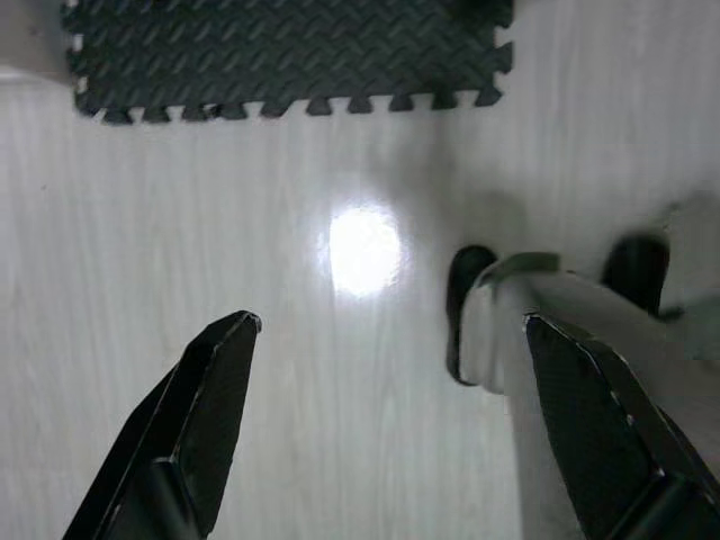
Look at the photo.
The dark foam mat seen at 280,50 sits 58.5 cm from the camera.
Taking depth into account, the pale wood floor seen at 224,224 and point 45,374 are 41.1 cm apart.
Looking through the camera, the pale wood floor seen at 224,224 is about 65.9 cm away.
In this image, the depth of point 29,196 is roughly 67.8 cm.
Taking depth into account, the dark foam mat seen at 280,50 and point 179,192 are 24.2 cm apart.
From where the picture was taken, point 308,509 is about 74.8 cm away.
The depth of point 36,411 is 76.7 cm.
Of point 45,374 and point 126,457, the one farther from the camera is point 45,374.
